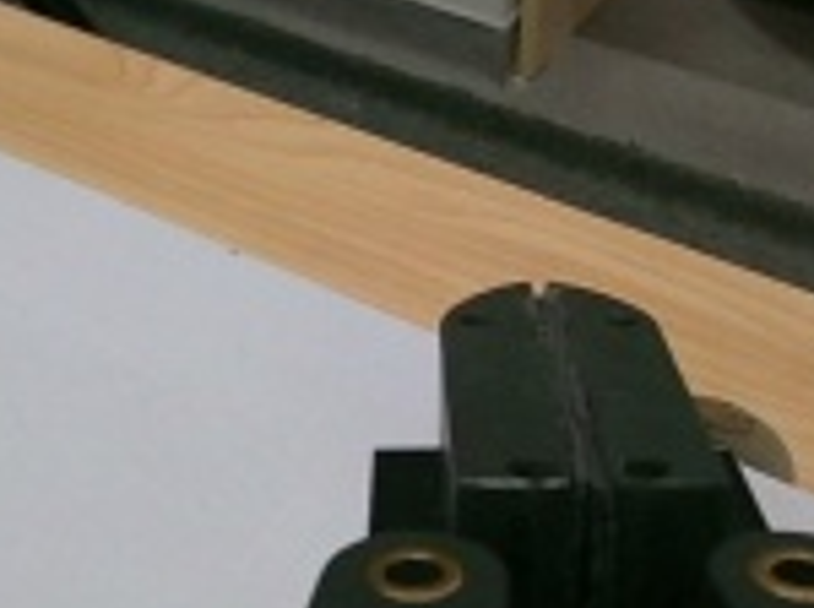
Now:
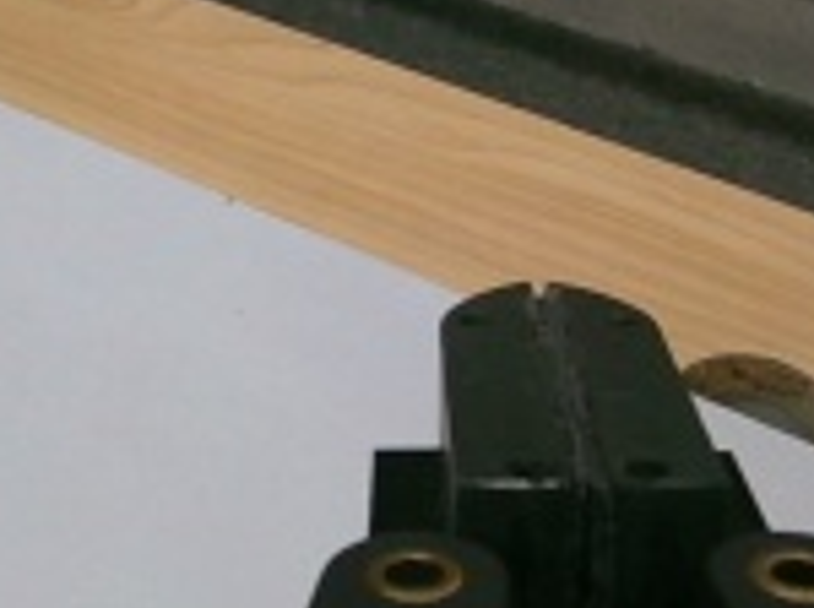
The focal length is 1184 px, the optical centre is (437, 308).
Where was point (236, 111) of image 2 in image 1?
[240, 177]
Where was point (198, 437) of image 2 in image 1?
[202, 453]
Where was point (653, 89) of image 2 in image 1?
[638, 183]
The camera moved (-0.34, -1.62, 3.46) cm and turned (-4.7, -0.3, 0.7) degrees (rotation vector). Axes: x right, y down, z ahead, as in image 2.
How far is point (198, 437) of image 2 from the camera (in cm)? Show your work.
Same point in image 1: (202, 453)
Lens distortion: small
Corrected for the turn = (202, 453) rotated by (4.7, 0.3, -0.7) degrees = (211, 358)
Disparity in y = 358 - 437 = -79 px
Pixels from centre = 358 - 308 = 50 px
Depth = (focal length · move down - pixels from centre · move ahead) / disparity = (1184 · (-1.62) - 50 · 3.46) / (-79) = (-1918.08 - 173) / (-79) = -2091.08 / (-79) = 26.5 cm
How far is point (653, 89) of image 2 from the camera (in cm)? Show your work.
Same point in image 1: (638, 183)
Lens distortion: small
Corrected for the turn = (638, 183) rotated by (4.7, 0.3, -0.7) degrees = (645, 81)
Disparity in x = 645 - 653 = -8 px, too small to triangulate
Depth ≈ 139.0 cm
